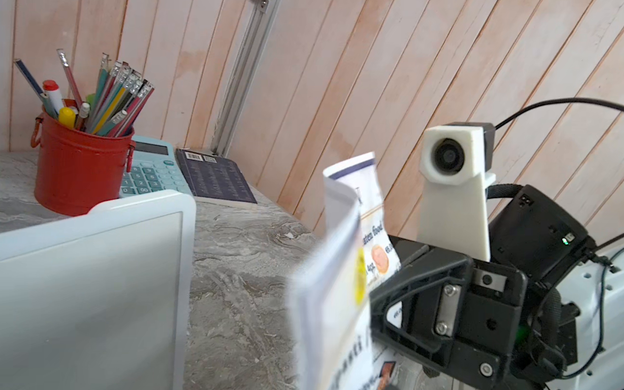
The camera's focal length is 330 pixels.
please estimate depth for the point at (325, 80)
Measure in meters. 0.76 m, roughly.
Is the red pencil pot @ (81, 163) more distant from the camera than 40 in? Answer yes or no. no
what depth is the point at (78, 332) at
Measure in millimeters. It's roughly 172 mm from the lens.
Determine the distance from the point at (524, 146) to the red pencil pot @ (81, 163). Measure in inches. Around 28 in.
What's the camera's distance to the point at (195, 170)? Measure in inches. Around 27 in.
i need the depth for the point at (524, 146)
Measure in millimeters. Somewhere near 585 mm.
